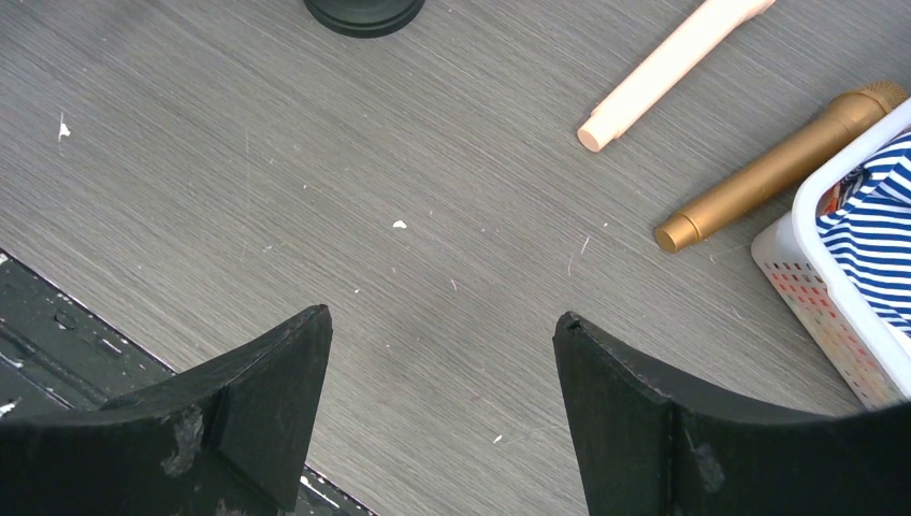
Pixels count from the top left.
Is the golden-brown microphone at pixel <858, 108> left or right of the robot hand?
right
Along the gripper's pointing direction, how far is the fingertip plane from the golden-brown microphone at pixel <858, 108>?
252 millimeters
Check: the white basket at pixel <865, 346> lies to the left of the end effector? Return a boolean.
false
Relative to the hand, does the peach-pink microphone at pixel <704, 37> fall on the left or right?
right
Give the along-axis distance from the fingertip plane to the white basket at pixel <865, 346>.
61 millimeters
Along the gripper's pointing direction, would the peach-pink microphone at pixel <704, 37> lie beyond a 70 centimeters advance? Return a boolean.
false
